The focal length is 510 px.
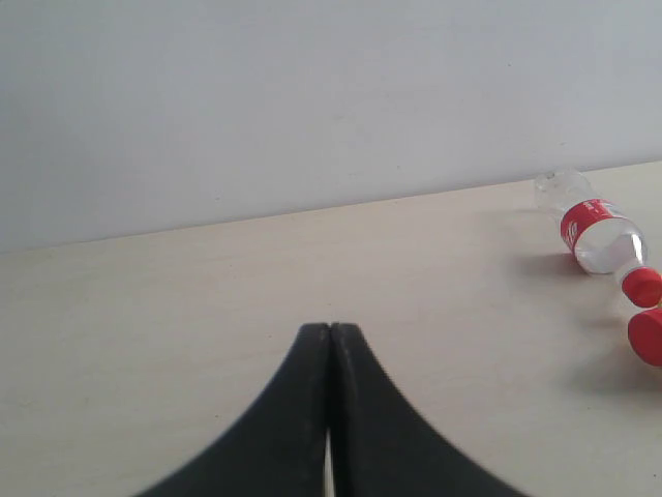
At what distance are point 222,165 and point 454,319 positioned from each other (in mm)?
362

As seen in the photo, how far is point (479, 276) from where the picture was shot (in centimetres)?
52.3

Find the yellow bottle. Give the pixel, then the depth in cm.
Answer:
[649,333], 37.6 cm

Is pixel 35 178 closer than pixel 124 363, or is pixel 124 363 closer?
pixel 124 363

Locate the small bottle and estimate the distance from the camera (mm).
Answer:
(599,234), 483 mm

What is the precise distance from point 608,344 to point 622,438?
99 millimetres

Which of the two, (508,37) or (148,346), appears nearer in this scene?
(148,346)

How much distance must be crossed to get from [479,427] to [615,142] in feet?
1.869

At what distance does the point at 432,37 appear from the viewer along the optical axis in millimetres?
632

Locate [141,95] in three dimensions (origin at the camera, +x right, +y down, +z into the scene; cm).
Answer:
(-22.2, -15.3, 60.7)

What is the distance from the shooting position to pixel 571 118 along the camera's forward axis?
0.720 metres

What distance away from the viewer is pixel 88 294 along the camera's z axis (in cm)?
55.3

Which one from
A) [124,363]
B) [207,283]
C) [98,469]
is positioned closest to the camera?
[98,469]

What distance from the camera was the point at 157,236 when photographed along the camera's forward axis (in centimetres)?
66.9

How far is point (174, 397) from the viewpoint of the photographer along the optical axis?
40.5 cm

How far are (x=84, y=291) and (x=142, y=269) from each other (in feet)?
0.208

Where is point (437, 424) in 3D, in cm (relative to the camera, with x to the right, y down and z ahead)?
(7.6, 14.0, 36.1)

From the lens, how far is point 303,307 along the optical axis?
0.498 meters

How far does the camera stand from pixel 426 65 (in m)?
0.647
